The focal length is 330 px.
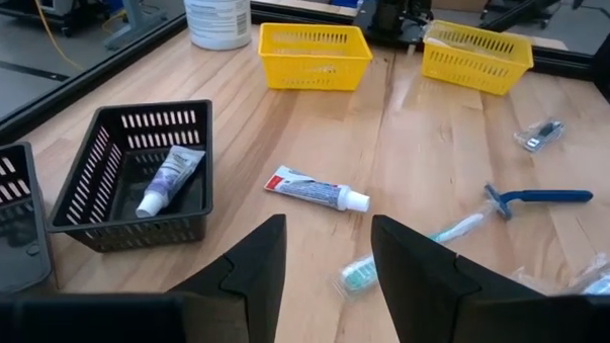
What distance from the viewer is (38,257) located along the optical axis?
0.259m

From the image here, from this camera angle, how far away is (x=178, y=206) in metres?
0.305

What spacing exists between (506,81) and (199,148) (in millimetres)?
447

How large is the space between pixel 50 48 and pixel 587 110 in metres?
3.207

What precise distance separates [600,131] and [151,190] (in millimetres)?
572

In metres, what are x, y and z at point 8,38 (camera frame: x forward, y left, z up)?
(2.532, 2.329, 1.041)

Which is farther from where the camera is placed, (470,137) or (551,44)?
(551,44)

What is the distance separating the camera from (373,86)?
0.499 meters

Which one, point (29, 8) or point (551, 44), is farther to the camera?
point (29, 8)

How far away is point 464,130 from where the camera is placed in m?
0.431

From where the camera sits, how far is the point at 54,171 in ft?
1.083

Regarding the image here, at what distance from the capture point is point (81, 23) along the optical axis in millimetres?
2737

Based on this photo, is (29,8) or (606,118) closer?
(606,118)

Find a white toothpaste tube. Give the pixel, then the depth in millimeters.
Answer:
(317, 189), 311 millimeters

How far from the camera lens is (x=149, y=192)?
0.928 ft

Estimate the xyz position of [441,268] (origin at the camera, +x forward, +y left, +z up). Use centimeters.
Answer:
(6.8, -2.8, -2.0)

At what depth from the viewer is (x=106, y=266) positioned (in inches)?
10.12

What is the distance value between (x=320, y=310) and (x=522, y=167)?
11.78 inches
